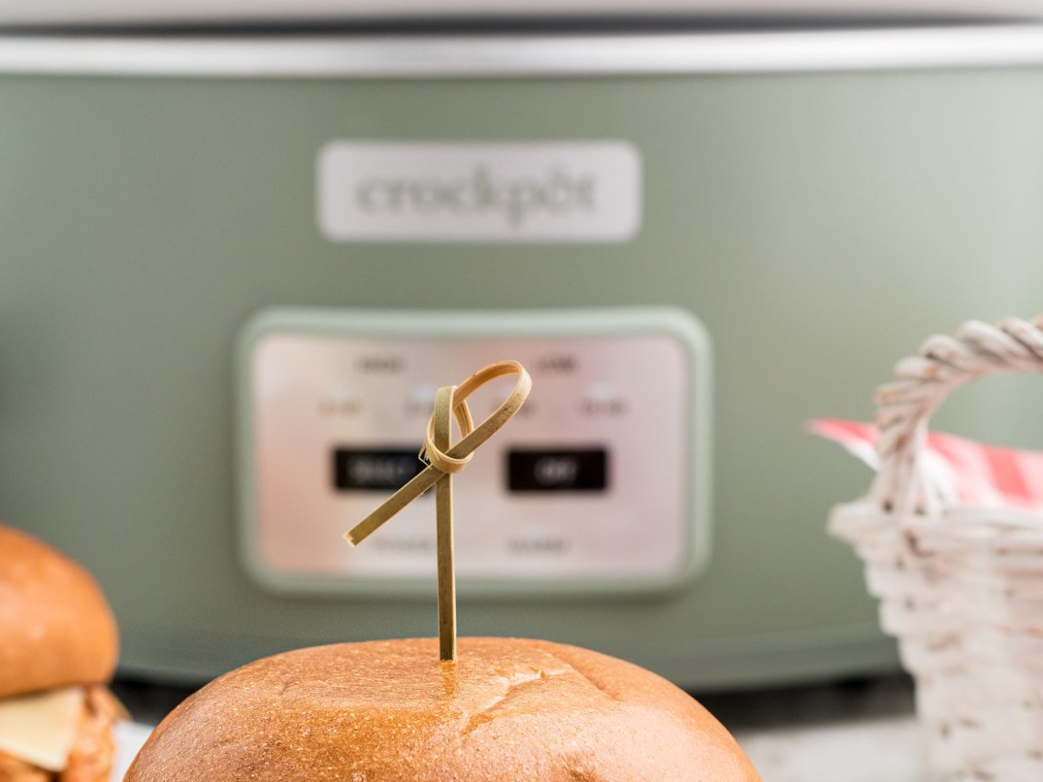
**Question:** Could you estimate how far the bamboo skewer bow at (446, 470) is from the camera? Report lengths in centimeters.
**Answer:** 53.6 cm.

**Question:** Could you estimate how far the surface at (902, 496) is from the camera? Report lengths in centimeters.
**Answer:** 66.4 cm.

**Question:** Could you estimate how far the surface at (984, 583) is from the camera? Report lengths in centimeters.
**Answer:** 64.5 cm.

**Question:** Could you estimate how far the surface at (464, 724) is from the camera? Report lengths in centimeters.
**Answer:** 50.5 cm.

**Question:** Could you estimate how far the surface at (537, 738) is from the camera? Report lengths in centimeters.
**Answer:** 50.3 cm.

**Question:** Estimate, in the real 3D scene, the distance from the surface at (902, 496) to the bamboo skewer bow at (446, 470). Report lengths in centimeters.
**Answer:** The distance is about 16.5 cm.

